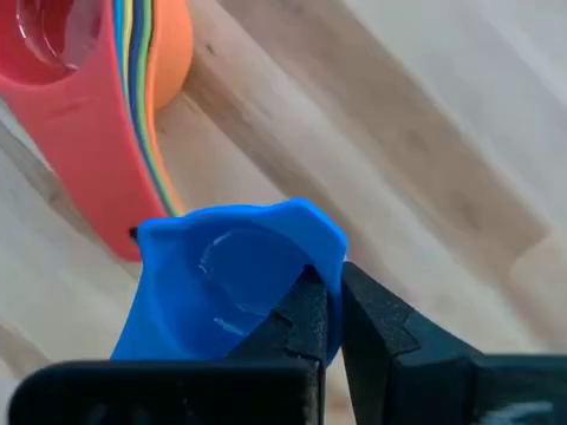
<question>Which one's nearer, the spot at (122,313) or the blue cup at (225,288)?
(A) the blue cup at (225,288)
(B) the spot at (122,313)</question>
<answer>(A)</answer>
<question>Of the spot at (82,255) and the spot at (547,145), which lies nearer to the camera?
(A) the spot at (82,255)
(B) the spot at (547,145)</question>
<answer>(B)</answer>
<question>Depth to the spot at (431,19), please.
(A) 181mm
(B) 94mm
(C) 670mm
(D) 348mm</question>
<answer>(A)</answer>
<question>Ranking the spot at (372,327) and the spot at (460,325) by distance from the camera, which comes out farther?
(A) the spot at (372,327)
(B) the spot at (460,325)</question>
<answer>(B)</answer>
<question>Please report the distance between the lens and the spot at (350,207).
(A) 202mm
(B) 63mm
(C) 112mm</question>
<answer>(A)</answer>
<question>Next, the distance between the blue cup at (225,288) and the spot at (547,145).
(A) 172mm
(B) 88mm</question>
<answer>(A)</answer>
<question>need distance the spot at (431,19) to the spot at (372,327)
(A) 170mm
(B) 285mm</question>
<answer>(A)</answer>
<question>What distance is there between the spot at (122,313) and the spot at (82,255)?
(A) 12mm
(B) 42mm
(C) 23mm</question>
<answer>(B)</answer>
